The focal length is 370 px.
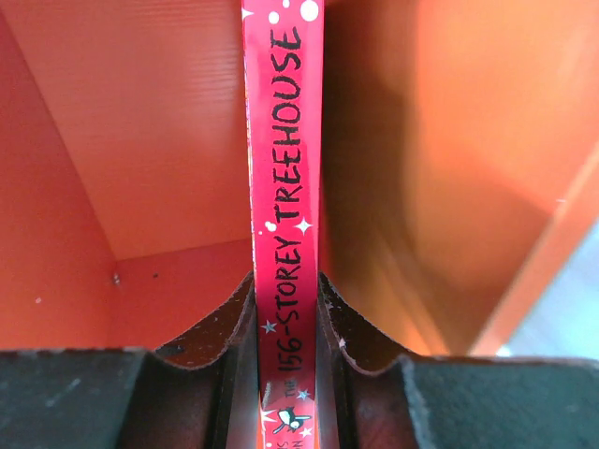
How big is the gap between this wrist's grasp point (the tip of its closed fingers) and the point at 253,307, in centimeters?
4.5

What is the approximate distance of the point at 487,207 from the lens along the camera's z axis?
0.310 feet

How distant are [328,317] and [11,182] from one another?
0.181m

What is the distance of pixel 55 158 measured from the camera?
233mm

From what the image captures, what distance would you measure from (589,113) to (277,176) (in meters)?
0.066

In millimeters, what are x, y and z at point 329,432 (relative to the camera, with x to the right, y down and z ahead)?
(6, 37, 66)

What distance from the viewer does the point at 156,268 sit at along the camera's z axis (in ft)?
1.045

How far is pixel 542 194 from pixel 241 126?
0.230 m

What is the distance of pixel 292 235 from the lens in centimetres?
10.0

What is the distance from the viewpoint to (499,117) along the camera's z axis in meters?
0.086

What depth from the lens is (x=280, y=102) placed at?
0.290 feet

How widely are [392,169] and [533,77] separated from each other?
0.201 feet

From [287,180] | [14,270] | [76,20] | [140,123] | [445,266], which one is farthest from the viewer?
[140,123]

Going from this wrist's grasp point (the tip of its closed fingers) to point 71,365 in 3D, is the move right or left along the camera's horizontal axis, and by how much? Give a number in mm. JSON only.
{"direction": "left", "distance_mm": 17}

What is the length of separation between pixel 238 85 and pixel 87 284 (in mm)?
175

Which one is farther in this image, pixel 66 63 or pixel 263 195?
pixel 66 63

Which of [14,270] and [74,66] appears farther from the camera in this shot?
[74,66]

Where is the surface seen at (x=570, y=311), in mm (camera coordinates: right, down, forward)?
(65, 20, 87)

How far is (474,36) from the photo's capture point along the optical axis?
8.8cm

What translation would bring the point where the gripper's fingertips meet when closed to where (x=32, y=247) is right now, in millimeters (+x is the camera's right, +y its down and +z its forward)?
(-138, -10, 44)

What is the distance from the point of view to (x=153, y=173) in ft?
0.918

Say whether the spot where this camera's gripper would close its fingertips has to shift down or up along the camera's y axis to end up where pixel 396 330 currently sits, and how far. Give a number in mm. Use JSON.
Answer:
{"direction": "down", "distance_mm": 23}

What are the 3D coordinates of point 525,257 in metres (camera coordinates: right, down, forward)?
(0.053, 0.007, 0.086)

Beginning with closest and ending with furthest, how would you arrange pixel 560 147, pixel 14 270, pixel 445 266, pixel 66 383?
pixel 66 383, pixel 560 147, pixel 445 266, pixel 14 270

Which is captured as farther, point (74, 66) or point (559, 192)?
point (74, 66)

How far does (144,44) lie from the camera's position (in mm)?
225

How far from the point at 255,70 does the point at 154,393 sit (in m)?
0.074
